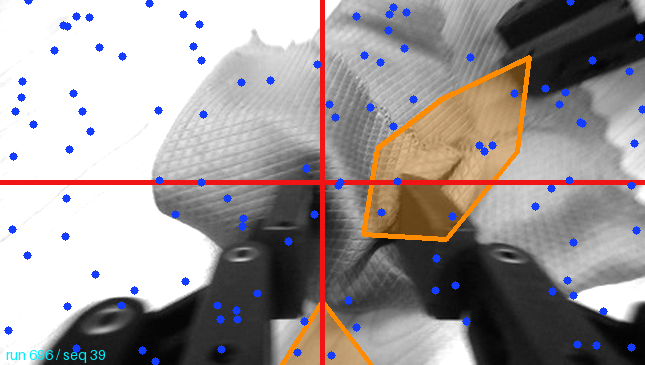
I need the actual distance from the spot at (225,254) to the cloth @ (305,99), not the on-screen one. 5.1 cm
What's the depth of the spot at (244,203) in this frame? 8.7 cm
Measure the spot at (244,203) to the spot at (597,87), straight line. 15.5 cm
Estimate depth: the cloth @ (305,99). 9.6 cm
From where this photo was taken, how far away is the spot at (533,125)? 13.3 cm
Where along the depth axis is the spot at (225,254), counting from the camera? 6.7 cm
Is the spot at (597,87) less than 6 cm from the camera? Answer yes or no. no
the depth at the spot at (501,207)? 10.1 cm
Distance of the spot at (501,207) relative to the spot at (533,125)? 5.5 cm
